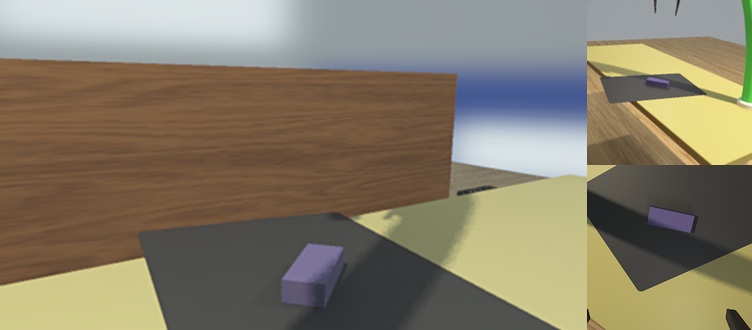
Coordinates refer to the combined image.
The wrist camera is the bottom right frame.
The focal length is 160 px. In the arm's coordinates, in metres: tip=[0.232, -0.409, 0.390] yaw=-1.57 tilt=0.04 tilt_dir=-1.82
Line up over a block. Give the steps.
Block: pixel (670, 219)
Going straight down, the gripper lands at: (664, 219)
Error right in the picture: about 0.013 m
Error up in the picture: about -0.001 m
Picture right, in the arm's axes = (cos(yaw), sin(yaw)) = (cos(-1.57), sin(-1.57)) = (0.001, -1.000)
Picture up, in the arm's axes = (-sin(yaw), cos(yaw)) = (1.000, 0.001)
Move = error right * picture right + error up * picture up = 0.013 * (0.001, -1.000) + (-0.001) * (1.000, 0.001) = (-0.001, -0.013) m
Goal = tip + move = (0.232, -0.409) + (-0.001, -0.013) = (0.231, -0.422) m
Distance to move = sqrt((-0.001)^2 + (-0.013)^2) = 0.013 m
Lined up already (within 0.02 m)? 0.013 < 0.02, so yes
